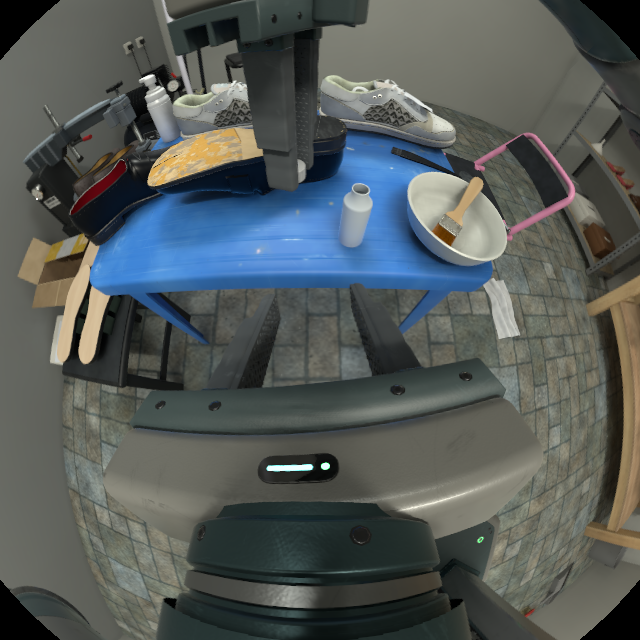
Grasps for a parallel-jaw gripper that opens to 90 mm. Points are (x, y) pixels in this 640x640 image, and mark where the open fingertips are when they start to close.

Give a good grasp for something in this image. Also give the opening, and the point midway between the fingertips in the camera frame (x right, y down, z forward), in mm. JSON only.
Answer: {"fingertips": [[332, 206], [379, 217]], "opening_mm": 52, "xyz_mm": [39, -116, 247]}

